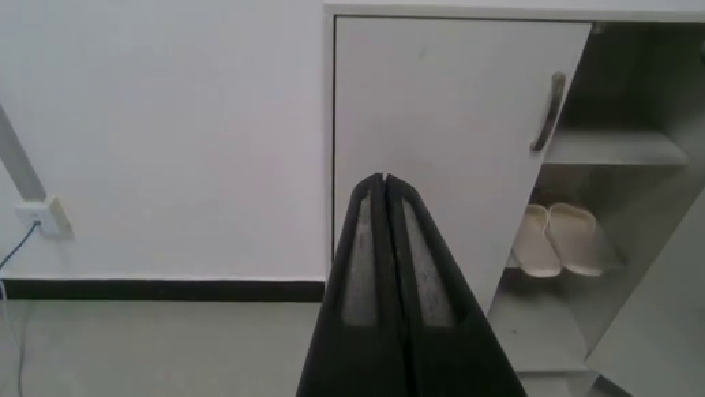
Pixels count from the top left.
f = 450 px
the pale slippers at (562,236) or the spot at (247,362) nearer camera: the pale slippers at (562,236)
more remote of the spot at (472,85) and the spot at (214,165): the spot at (214,165)
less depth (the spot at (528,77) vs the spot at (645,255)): the spot at (528,77)
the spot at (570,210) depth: 73.9 cm
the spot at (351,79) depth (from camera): 41.7 cm
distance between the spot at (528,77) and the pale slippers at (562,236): 38.3 cm
